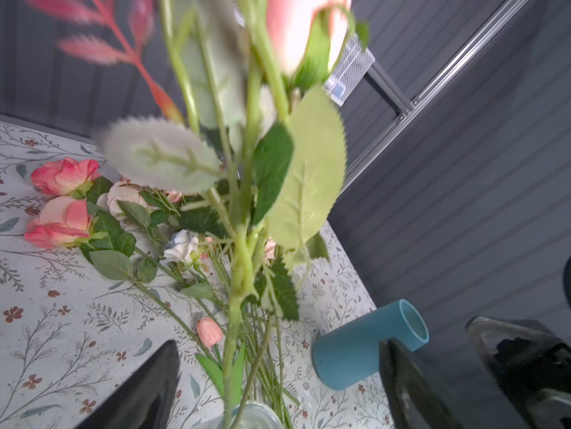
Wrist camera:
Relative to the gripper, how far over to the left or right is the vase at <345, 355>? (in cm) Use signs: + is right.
+12.8
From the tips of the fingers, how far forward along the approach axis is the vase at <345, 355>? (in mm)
234
